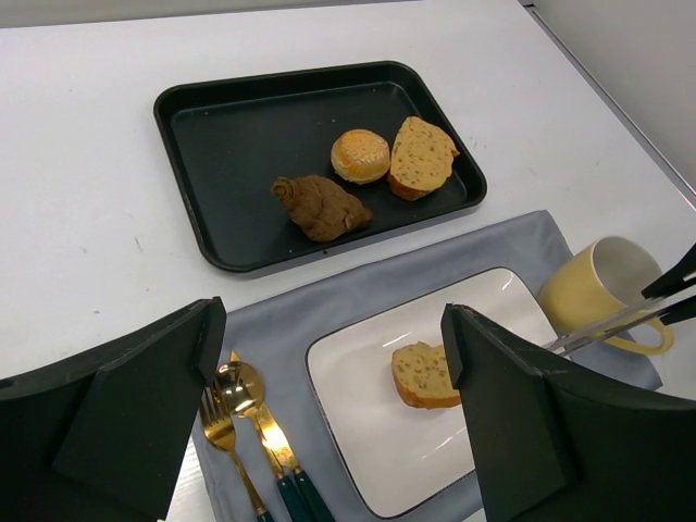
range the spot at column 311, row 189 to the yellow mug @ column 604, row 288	27.9cm
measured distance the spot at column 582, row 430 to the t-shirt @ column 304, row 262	not in the image
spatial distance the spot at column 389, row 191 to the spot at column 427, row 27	34.7cm
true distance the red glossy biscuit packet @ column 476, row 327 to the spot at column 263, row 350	not found
